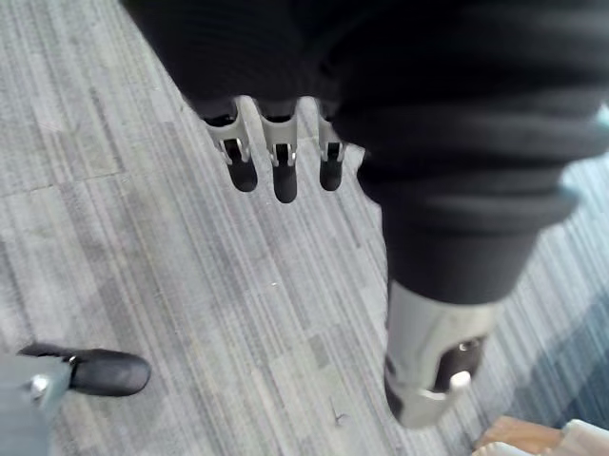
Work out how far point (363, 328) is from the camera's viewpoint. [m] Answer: Somewhere near 0.699 m.
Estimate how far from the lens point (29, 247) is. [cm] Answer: About 46.6 cm.
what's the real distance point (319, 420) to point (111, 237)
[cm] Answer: They're about 55.0 cm apart.
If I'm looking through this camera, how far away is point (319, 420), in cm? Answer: The camera is 60.9 cm from point (319, 420).
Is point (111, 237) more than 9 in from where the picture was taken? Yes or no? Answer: Yes
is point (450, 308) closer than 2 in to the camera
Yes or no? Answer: No
